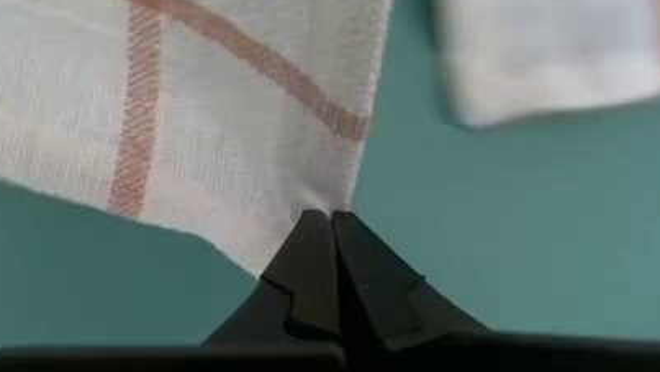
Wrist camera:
Measure how far the surface at (310,315) and the surface at (549,354) are from each other. A rough figure will do.
About 33 millimeters

Measure how far the surface at (316,277) and the surface at (614,41) are from each other. A rough figure will do.
About 134 millimeters

Measure how far the surface at (557,105) and the surface at (7,333) are from each other. A rough figure will do.
About 159 millimeters

What's the distance from my viewpoint to the surface at (310,315)? A rough figure will do.
About 66 millimeters

